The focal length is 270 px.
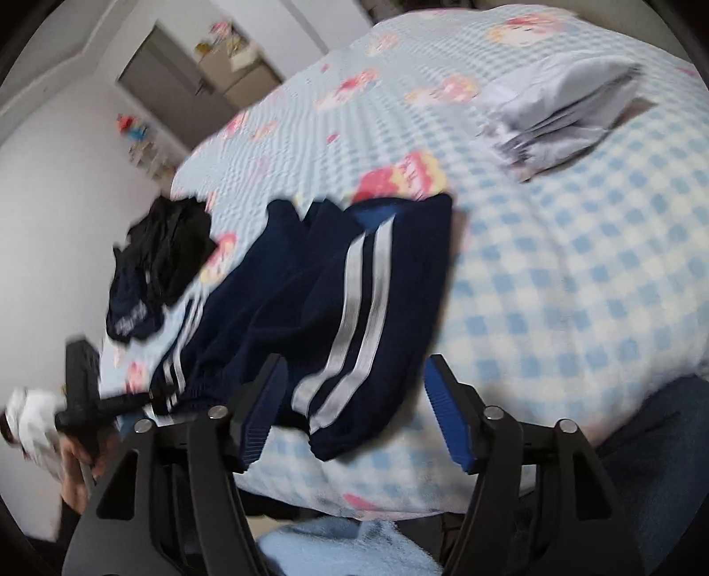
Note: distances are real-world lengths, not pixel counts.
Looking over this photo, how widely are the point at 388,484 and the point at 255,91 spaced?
8.110 ft

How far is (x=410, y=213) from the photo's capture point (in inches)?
7.95

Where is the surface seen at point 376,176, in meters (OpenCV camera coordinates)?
(0.029, -0.143, 0.324)

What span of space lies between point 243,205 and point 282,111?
481 mm

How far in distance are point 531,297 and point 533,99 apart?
0.19 metres

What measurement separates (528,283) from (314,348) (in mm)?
164

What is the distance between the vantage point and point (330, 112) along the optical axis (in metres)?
0.53

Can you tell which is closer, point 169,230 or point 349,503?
point 349,503

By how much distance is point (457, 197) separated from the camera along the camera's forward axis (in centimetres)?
23.3

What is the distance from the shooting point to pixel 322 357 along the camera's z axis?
7.95 inches

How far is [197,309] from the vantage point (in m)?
0.40

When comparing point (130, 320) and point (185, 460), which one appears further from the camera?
point (130, 320)

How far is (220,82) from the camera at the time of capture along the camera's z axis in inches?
61.42

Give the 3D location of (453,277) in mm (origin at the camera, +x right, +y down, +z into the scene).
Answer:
(75, -9, 195)

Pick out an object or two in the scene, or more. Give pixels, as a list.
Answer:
- shorts (319, 301)
- folded grey garment (563, 111)

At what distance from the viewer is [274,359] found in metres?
0.10

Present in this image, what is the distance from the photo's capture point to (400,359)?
172 mm

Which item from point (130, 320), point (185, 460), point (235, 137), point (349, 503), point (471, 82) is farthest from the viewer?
point (235, 137)
